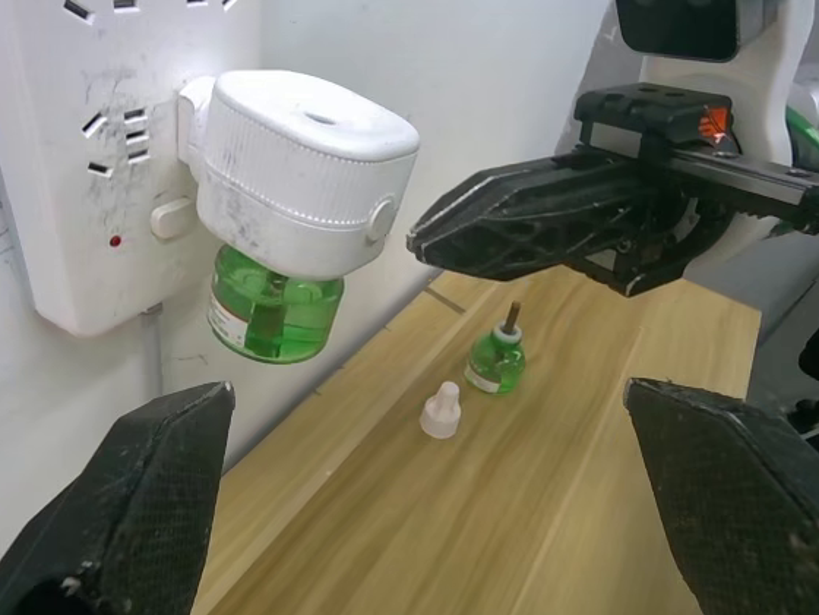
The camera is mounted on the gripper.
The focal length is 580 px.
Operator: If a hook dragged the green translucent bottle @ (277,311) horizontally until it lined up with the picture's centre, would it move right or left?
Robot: right
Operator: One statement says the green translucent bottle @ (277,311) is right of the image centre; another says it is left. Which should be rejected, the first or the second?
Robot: the first
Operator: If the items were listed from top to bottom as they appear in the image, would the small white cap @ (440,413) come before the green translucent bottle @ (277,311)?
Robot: no
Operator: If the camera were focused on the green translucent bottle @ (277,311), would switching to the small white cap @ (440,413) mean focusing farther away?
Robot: yes
